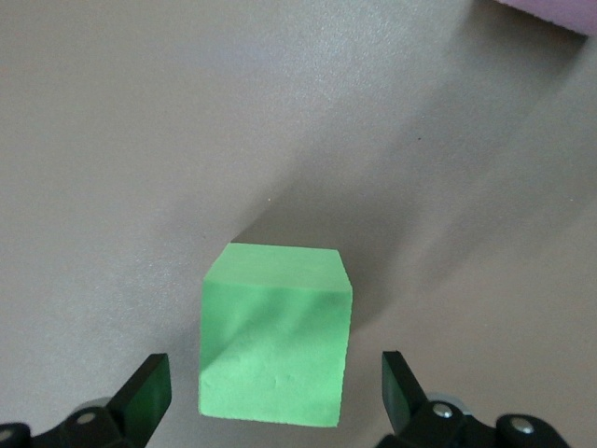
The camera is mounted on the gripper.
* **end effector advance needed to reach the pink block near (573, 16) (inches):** 0.4
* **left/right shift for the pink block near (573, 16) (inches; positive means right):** 5.1
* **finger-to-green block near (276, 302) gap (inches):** 1.9
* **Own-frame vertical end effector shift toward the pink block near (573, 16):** up
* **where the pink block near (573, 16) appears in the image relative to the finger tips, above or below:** above
